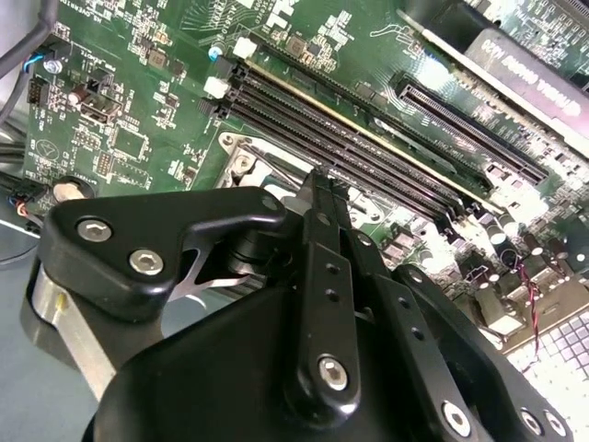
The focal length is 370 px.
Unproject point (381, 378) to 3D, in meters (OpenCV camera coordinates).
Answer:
(0.018, 0.033, 0.075)

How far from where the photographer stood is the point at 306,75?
158 mm

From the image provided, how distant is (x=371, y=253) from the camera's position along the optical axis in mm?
117

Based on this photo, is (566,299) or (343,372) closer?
(343,372)

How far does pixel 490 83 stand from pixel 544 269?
0.529 ft

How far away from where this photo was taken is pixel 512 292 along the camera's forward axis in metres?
0.224

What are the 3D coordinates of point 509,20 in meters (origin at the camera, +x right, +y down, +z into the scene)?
(0.089, -0.082, 0.149)

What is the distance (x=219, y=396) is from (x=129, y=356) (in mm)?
19

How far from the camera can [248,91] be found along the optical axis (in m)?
0.168

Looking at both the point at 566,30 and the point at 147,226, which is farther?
the point at 566,30

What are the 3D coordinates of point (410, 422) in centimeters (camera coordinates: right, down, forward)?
(2.1, 3.7, 6.5)

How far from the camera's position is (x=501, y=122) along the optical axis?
175 mm

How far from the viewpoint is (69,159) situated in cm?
20.3

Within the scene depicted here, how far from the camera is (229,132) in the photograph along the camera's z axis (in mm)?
186

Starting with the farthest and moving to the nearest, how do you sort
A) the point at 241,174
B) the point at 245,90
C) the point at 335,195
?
the point at 241,174
the point at 245,90
the point at 335,195

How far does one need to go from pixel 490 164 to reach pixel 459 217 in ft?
0.103

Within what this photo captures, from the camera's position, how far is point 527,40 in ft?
0.503

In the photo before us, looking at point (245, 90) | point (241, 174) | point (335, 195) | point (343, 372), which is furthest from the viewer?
point (241, 174)

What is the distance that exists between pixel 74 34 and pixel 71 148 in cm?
6.2

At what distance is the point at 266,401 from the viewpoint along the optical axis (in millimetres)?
60

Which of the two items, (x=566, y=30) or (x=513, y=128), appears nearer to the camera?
(x=566, y=30)

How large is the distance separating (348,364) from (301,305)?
1.6 centimetres

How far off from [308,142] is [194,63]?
0.065 metres
